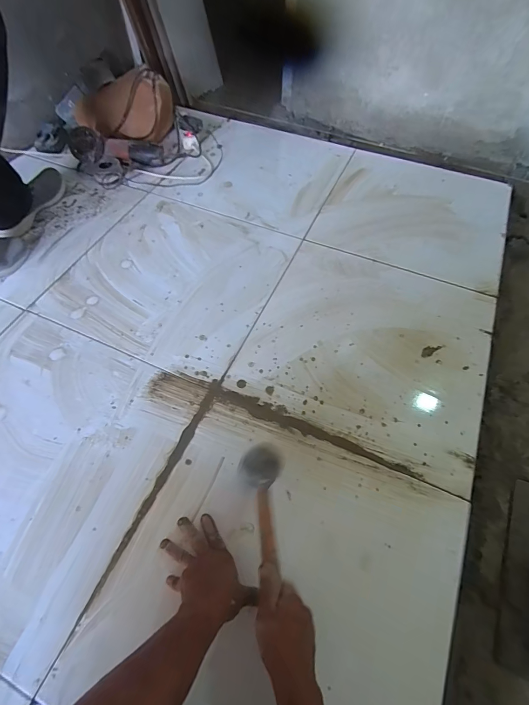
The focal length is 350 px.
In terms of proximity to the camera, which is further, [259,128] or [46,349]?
[259,128]

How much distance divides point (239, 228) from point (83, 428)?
653mm

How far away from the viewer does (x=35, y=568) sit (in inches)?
21.52

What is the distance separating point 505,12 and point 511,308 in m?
0.838

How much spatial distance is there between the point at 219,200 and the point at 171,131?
457mm

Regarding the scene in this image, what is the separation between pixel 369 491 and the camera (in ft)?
1.974

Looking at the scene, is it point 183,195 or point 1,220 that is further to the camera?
point 183,195

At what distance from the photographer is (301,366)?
738mm

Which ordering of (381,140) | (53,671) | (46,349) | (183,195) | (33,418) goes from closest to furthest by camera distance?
(53,671)
(33,418)
(46,349)
(183,195)
(381,140)

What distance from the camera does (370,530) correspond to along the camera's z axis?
571 millimetres

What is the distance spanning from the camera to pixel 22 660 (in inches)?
19.24

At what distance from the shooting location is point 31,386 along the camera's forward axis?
0.714m

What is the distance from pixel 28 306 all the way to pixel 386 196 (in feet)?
3.428

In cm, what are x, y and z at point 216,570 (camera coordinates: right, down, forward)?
(-6.6, 30.3, 48.2)

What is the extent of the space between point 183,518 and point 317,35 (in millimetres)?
1484

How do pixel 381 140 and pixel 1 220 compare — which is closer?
pixel 1 220

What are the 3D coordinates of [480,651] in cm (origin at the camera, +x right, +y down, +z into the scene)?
(32.6, 45.2, 52.3)

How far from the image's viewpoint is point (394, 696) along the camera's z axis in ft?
1.523

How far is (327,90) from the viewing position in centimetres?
125.5

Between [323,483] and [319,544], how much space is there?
0.311 ft

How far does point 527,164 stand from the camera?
117.4cm

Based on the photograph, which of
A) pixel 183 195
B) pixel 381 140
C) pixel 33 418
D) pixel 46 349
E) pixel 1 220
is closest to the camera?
pixel 33 418

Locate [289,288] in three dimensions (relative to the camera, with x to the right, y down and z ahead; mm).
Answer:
(61, -157, 854)
